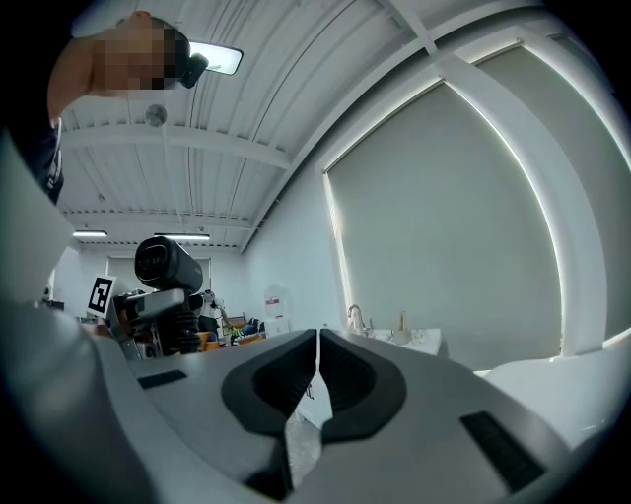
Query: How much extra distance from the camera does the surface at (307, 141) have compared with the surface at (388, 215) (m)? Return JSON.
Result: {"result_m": 0.32}
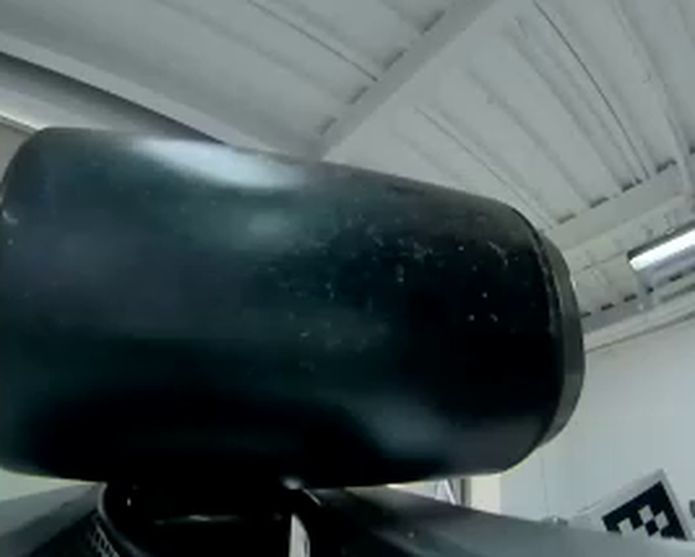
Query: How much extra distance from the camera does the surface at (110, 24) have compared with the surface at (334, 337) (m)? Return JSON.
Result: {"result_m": 1.34}
